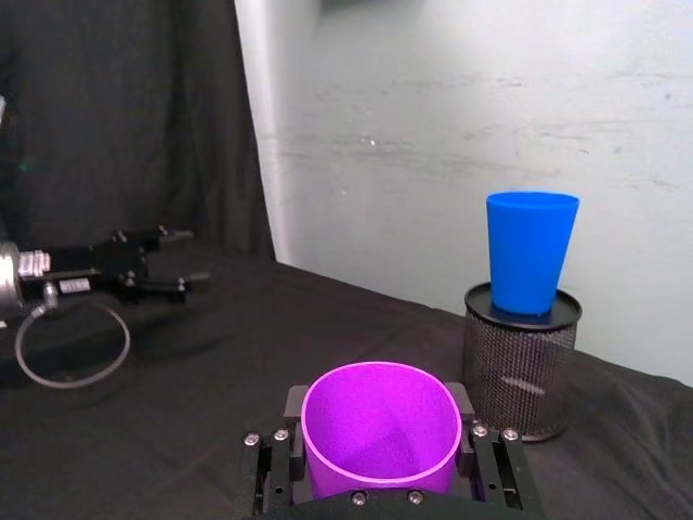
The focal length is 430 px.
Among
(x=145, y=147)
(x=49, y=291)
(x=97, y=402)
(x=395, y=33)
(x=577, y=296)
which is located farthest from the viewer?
(x=145, y=147)

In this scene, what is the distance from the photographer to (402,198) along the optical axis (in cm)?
88.4

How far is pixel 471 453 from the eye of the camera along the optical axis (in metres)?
0.136

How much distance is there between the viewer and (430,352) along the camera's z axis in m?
0.441

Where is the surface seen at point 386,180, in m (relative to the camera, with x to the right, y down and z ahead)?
(0.085, -0.169, 0.897)

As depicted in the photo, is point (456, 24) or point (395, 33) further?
point (395, 33)

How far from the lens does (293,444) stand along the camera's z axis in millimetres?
138

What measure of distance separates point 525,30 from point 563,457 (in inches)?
24.22

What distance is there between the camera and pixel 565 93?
636mm

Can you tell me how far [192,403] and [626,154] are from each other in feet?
2.132

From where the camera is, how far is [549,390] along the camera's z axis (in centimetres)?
30.4

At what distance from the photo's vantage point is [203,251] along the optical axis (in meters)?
0.814

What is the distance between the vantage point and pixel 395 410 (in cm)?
16.5

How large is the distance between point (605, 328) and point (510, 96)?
409mm

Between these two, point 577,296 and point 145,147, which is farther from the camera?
point 145,147

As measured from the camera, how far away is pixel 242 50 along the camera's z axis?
3.112 feet

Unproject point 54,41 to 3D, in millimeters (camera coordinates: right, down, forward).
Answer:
(-497, -374, 721)

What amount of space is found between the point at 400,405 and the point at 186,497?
7.90 inches

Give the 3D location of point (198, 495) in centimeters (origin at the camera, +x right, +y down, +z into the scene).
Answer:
(-9.8, 15.7, 28.3)

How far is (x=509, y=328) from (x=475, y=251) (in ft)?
1.756

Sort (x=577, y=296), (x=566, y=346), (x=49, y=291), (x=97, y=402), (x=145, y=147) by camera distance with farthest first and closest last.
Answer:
(x=145, y=147)
(x=577, y=296)
(x=97, y=402)
(x=49, y=291)
(x=566, y=346)

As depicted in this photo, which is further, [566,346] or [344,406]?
[566,346]

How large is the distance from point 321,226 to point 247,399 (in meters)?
0.719
